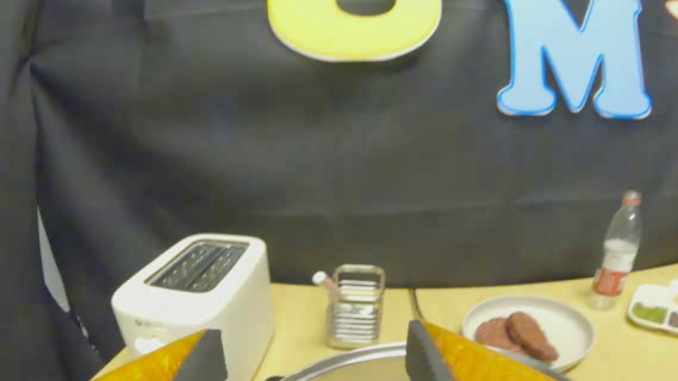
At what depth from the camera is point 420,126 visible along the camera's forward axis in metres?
0.654

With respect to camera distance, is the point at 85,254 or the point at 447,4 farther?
the point at 85,254

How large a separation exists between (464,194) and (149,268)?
54.4 cm

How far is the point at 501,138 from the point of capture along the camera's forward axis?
0.659 m

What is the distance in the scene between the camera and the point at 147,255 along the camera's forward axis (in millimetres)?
712

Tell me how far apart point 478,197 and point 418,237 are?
0.465ft

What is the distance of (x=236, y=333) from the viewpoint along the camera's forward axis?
38.5cm

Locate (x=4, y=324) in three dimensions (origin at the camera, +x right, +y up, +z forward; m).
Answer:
(-0.635, -0.316, 0.478)

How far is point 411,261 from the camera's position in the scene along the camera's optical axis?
0.715 meters

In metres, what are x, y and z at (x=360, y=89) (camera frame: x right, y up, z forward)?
(0.039, 0.197, 0.637)

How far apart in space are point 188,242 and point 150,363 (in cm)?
43.2

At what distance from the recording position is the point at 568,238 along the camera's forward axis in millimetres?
699

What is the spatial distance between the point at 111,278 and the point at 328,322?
0.523 m

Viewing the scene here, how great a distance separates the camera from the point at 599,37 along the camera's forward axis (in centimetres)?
59.6

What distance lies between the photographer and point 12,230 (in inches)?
21.09

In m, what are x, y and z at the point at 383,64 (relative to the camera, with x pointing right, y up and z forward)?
(0.080, 0.246, 0.625)

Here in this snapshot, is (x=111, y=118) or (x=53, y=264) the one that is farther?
(x=53, y=264)

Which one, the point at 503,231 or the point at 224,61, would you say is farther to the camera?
the point at 503,231

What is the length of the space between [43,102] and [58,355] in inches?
25.06

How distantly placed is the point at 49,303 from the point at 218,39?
0.726 meters

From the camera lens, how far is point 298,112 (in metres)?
0.645
